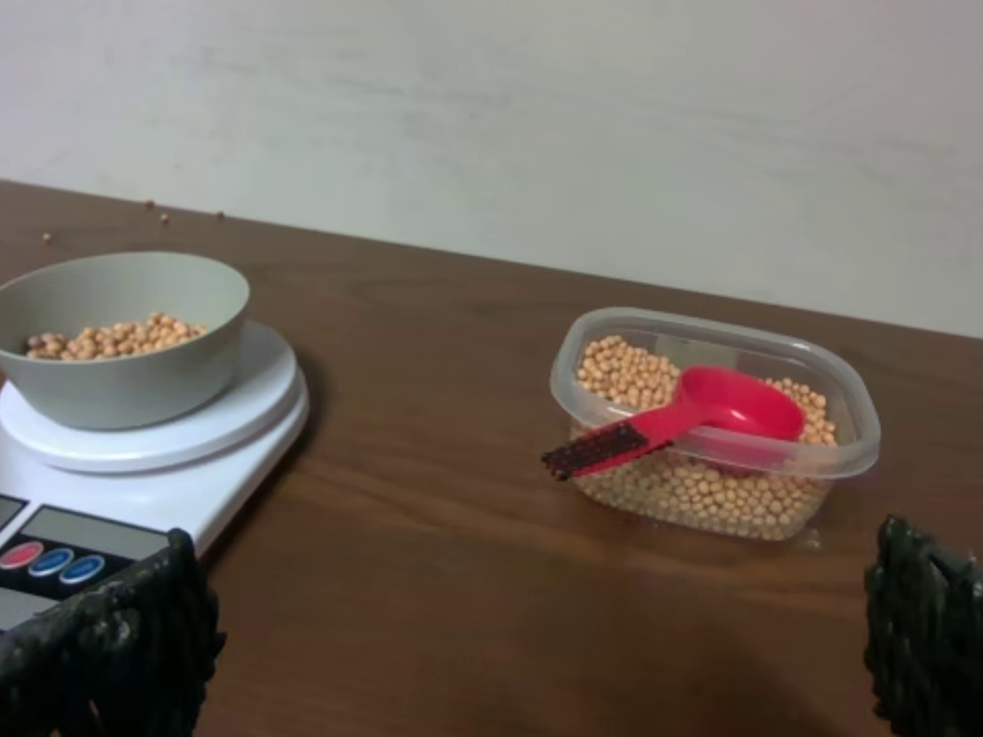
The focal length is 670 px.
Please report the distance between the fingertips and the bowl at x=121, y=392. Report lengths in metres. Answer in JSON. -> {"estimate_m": 0.268}
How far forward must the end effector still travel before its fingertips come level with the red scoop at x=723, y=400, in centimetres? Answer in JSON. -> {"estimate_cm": 23.3}
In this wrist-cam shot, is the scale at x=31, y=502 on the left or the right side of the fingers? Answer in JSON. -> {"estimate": "left"}
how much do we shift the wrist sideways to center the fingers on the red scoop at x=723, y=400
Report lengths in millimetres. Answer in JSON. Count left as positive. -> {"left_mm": -99}
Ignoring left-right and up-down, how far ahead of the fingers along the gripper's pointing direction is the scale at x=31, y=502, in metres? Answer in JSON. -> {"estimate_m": 0.169}
